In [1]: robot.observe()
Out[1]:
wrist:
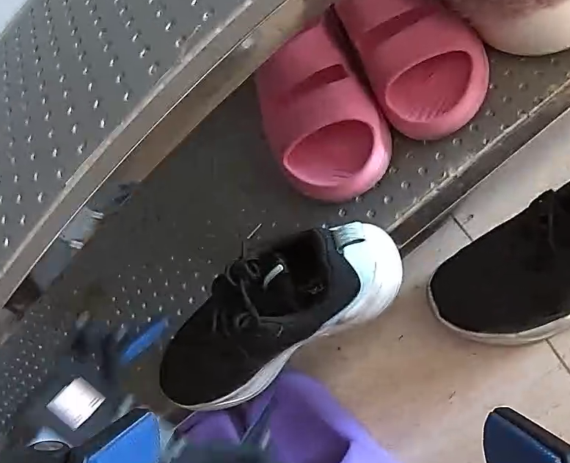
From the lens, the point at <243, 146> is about 0.564 m away.
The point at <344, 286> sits 0.381 m from the camera.
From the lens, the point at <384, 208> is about 0.456 m away.
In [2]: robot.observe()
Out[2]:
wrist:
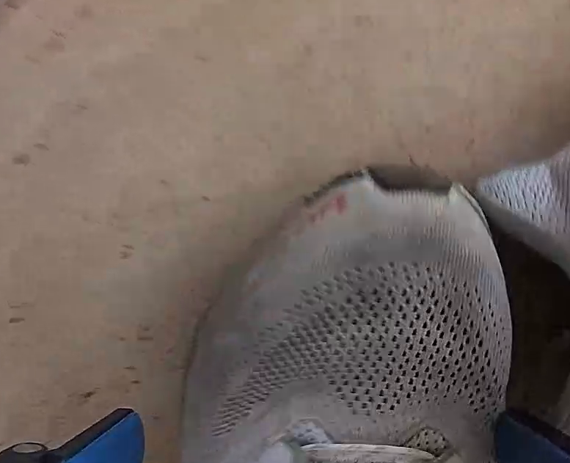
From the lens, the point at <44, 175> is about 0.176 m away.
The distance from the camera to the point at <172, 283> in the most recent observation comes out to 0.181 m.
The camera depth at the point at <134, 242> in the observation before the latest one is 0.610 m.
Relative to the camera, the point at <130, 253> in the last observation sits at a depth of 0.180 m.
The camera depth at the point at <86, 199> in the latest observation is 0.177 m.
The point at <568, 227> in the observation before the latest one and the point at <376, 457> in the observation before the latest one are 0.228 m apart.
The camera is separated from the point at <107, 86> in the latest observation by 0.170 m.
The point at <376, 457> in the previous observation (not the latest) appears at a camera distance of 0.409 m.
